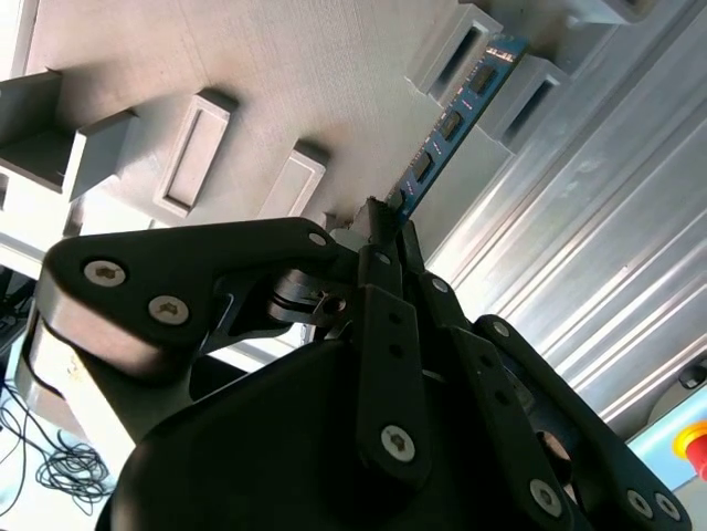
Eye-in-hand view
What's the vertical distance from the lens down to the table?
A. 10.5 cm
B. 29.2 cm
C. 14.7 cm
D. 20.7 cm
D.
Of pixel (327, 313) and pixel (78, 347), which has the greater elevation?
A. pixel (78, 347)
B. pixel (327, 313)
A.
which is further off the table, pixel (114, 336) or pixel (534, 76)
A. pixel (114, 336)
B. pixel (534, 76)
A.
